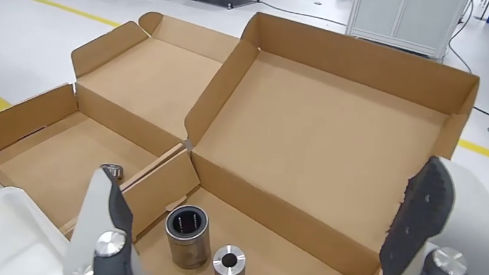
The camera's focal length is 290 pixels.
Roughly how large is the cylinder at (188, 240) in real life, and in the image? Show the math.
Physical size: about 8.3 cm
Edge pixels: (186, 205), (190, 269)
Apparent size = sqrt((190 - 186)^2 + (269 - 205)^2) = 64 px
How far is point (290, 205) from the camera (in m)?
0.383
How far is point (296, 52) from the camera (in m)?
0.445
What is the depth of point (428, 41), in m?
2.491
